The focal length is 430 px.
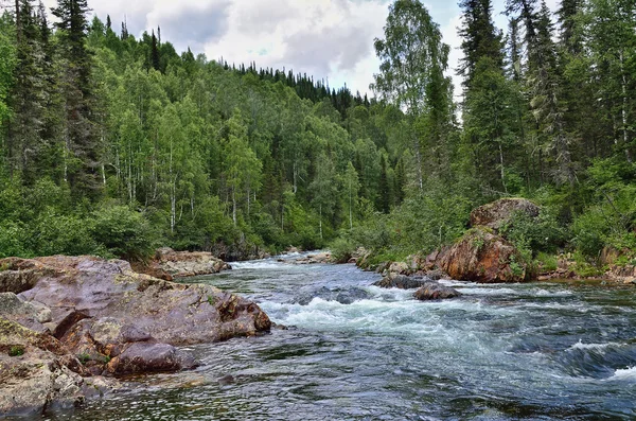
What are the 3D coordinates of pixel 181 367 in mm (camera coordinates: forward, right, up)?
(7898, -2498, -2877)

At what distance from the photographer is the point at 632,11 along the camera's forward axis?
82.2 feet

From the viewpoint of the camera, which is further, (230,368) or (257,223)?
(257,223)

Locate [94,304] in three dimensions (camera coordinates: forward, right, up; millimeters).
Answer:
(10570, -5476, -2315)

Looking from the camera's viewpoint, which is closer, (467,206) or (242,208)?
(467,206)

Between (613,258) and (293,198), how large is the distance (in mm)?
57442

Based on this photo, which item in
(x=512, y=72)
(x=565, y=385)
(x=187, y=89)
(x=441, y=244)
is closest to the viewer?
(x=565, y=385)

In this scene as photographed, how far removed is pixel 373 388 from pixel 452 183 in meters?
23.8

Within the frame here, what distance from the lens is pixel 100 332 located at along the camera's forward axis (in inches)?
335

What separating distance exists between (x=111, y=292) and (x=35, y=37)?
1173 inches

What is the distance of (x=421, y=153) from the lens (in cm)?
3741

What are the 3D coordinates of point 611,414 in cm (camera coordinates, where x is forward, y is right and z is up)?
(537, 365, -254)

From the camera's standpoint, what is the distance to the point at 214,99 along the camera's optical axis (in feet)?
261

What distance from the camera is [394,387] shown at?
6.63 meters

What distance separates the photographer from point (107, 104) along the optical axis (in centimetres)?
3912

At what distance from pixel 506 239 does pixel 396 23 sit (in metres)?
20.1

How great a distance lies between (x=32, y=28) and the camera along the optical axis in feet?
104

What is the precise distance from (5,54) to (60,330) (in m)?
22.8

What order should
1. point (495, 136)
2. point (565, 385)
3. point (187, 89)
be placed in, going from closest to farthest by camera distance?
point (565, 385)
point (495, 136)
point (187, 89)

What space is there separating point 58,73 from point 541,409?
3525 centimetres

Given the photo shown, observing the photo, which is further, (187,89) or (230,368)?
(187,89)

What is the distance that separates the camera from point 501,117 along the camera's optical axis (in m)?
29.9

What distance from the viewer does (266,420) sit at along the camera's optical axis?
5.46 metres
